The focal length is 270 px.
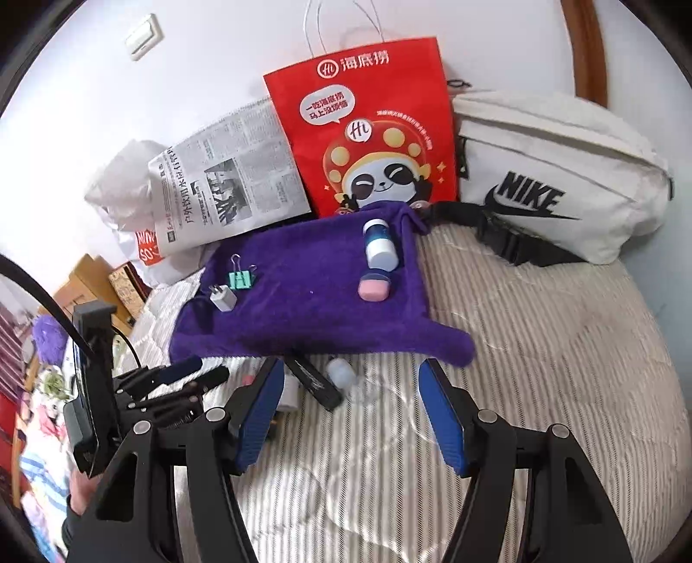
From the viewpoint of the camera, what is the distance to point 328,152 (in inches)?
13.19

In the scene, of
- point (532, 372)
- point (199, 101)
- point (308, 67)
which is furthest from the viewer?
point (199, 101)

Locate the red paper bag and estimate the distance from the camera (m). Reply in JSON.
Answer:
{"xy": [368, 130], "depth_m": 0.307}

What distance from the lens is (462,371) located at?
0.752ft

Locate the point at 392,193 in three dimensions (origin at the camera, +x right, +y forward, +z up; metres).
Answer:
(0.059, 0.372, 0.150)

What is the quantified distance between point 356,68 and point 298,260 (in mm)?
291

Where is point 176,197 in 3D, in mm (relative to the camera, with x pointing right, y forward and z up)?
(-302, 363, 166)

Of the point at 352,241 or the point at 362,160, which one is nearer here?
the point at 362,160

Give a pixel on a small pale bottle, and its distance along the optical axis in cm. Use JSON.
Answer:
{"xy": [342, 375], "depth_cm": 24.0}

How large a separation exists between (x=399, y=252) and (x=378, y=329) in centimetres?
14.0

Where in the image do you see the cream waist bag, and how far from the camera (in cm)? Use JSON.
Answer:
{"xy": [554, 173], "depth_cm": 22.4}

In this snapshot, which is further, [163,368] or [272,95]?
[272,95]

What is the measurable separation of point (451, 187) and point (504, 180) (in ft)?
0.29

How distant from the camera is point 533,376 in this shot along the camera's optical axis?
0.660ft

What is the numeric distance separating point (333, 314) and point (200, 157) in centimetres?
33.1

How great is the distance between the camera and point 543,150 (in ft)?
0.72

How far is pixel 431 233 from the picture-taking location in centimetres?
37.0

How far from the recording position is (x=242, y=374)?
0.29 meters

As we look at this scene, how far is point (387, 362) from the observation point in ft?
0.84

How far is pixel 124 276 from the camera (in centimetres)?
64.4
